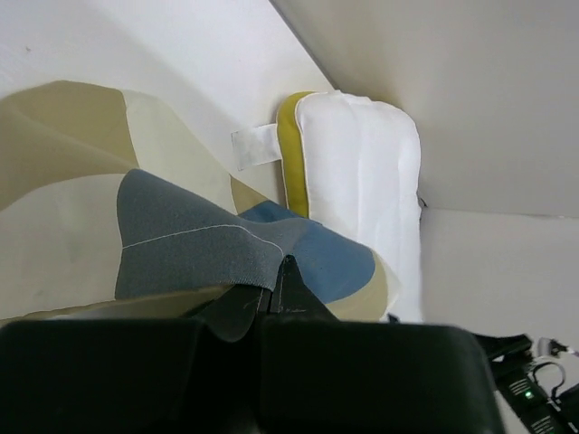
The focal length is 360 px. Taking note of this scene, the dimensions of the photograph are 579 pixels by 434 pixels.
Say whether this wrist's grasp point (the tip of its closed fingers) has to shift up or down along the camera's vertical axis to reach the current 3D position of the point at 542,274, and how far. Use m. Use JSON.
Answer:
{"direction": "down", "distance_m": 0.118}

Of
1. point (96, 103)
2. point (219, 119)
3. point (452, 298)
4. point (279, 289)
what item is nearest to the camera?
point (279, 289)

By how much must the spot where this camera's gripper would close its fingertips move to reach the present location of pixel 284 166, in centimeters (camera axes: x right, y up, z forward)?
(-0.1, 9.1, 34.8)

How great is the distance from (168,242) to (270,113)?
0.382 metres

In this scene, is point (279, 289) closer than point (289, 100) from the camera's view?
Yes

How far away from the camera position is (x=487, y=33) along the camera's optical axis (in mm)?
449

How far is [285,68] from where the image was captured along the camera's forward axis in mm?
519

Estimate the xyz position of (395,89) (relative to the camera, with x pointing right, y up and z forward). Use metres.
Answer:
(0.184, 0.228, 0.613)

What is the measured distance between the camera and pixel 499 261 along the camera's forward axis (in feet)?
3.071

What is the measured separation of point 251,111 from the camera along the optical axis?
0.472 metres

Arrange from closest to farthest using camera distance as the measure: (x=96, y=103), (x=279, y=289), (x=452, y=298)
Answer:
(x=279, y=289) → (x=96, y=103) → (x=452, y=298)

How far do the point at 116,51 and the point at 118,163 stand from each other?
4.55 inches

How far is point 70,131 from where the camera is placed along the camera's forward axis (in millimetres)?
287

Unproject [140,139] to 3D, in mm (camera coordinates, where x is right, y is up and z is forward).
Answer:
(-143, 77, 339)

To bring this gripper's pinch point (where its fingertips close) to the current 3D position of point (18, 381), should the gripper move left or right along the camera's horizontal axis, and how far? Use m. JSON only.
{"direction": "left", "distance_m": 0.018}

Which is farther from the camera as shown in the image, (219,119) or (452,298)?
(452,298)

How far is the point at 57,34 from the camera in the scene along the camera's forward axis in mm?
291

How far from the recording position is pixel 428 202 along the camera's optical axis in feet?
3.569

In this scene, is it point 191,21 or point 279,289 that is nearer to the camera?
point 279,289

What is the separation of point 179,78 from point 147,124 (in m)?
0.073

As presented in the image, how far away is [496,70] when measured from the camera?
50.4 centimetres

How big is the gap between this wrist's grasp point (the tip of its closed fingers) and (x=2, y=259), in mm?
220

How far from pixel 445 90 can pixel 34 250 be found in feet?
1.955

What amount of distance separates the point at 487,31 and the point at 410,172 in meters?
0.271

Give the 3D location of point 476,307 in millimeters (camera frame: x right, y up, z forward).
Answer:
(493, -231, 931)

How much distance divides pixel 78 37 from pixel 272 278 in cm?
31.6

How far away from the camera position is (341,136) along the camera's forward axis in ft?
1.634
